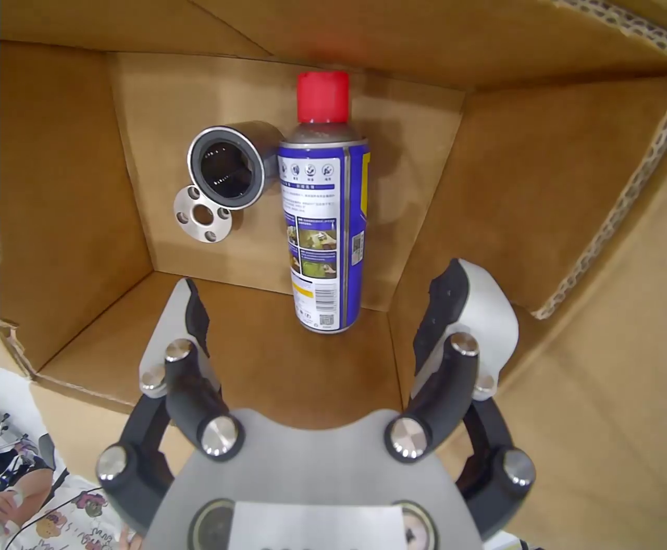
Q1. How far is point <197, 51> to point <283, 186>?
1) 22.4 centimetres
2) 6.0 centimetres
3) 43.2 centimetres
4) 11.6 centimetres
A1. 4

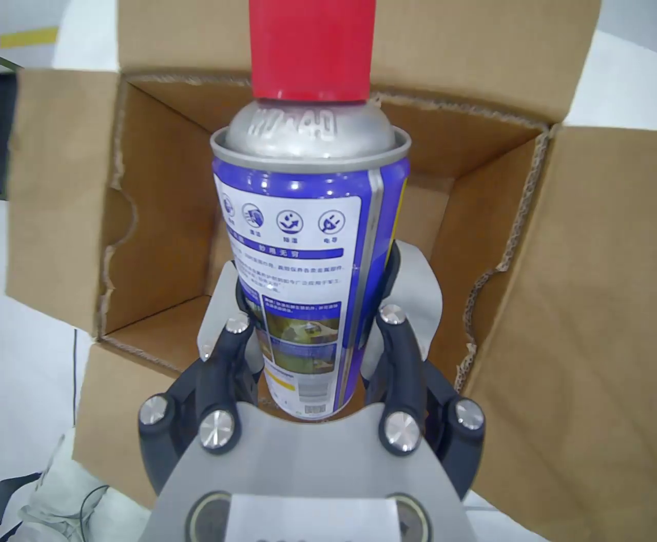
Q2. How far is point <258, 181> to point <507, 106>?
1) 8.1 centimetres
2) 4.3 centimetres
3) 15.1 centimetres
4) 28.1 centimetres
A2. 3

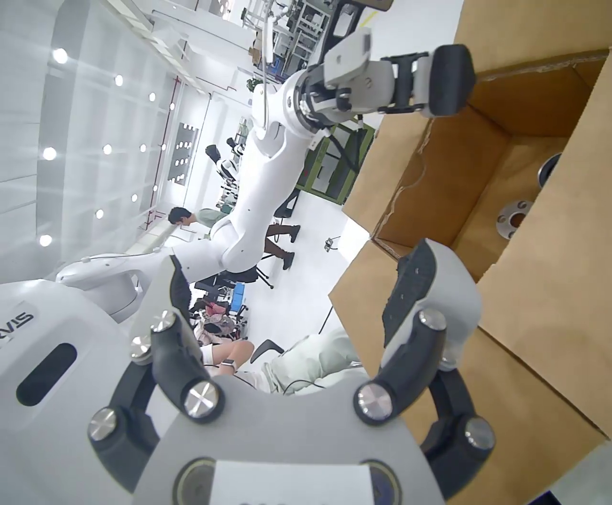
Q3. How far is point <454, 122> to point <471, 434>?
1) 40.5 centimetres
2) 73.5 centimetres
A3. 1

